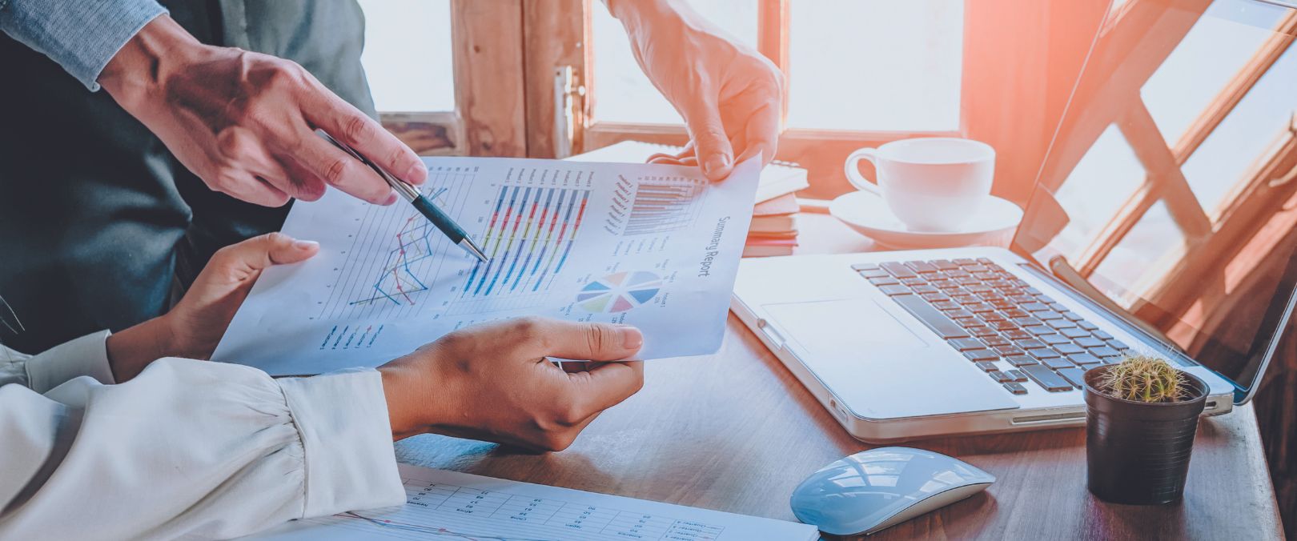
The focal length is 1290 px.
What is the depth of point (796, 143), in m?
1.342
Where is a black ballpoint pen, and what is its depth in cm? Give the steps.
Position in the image: (419, 204)
Endpoints: (319, 131), (489, 260)
Apparent size = sqrt((489 - 319)**2 + (260 - 131)**2) = 213 px
Actual size ~ 12.8 cm
Distance from the camera = focal length * actual size / apparent size = 1290 * 12.8 / 213 = 77.5 cm
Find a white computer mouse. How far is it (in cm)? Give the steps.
Position in the image: (884, 489)
Endpoints: (793, 505), (989, 474)
Apparent size = sqrt((989 - 793)**2 + (505 - 474)**2) = 198 px
Actual size ~ 9.5 cm
Distance from the camera = focal length * actual size / apparent size = 1290 * 9.5 / 198 = 61.9 cm
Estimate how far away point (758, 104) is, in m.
0.900
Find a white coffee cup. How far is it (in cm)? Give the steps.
Position in the image: (929, 179)
Endpoints: (846, 173), (989, 185)
Apparent size = sqrt((989 - 846)**2 + (185 - 173)**2) = 144 px
Actual size ~ 11.4 cm
Distance from the camera = focal length * actual size / apparent size = 1290 * 11.4 / 144 = 102.1 cm
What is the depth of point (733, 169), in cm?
83.4
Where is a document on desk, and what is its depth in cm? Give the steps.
Position in the image: (528, 270)
Endpoints: (244, 301), (746, 227)
Apparent size = sqrt((746 - 244)**2 + (301 - 227)**2) = 507 px
Actual size ~ 30.2 cm
Distance from the camera = focal length * actual size / apparent size = 1290 * 30.2 / 507 = 76.8 cm
